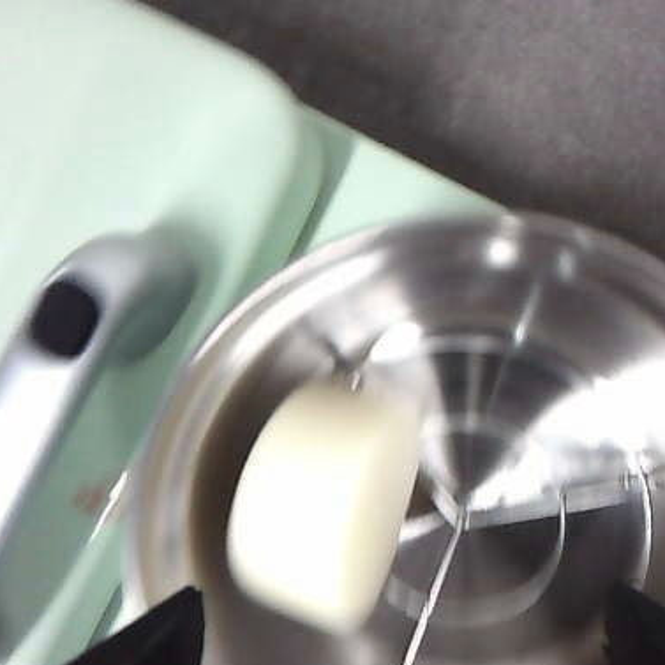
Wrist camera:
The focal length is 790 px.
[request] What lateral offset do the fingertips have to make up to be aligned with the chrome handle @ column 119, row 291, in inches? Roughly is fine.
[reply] Just about 3 inches left.
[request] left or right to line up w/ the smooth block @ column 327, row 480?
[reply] Hmm, left.
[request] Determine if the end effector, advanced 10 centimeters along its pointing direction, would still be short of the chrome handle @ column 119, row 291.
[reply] No
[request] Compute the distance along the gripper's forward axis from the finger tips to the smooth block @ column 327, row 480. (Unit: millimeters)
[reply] 63 millimeters along the approach axis.
